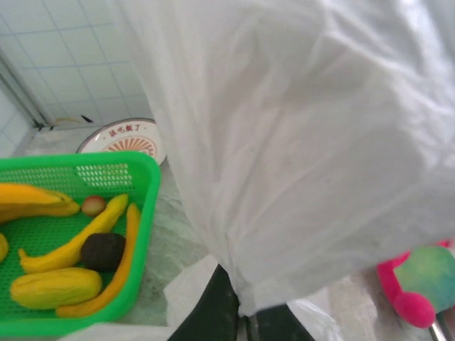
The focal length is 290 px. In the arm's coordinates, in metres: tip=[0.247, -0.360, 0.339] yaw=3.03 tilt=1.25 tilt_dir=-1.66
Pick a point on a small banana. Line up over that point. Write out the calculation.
Small banana: at (64, 256)
Going straight down, the gripper lands: below the picture
Error right in the picture ≈ -0.278 m
Error up in the picture ≈ 0.152 m
Picture right, in the arm's axes = (cos(yaw), sin(yaw)) = (cos(3.03), sin(3.03)) = (-0.994, 0.111)
Picture up, in the arm's axes = (-sin(yaw), cos(yaw)) = (-0.111, -0.994)
Move = error right × picture right + error up × picture up = -0.278 × (-0.994, 0.111) + 0.152 × (-0.111, -0.994) = (0.259, -0.182) m
Goal = tip + move = (0.247, -0.360) + (0.259, -0.182) = (0.506, -0.542) m
Distance to move = √(0.259² + (-0.182)²) = 0.317 m
Lined up before the move (within 0.02 m)? 0.317 ≥ 0.02, so no
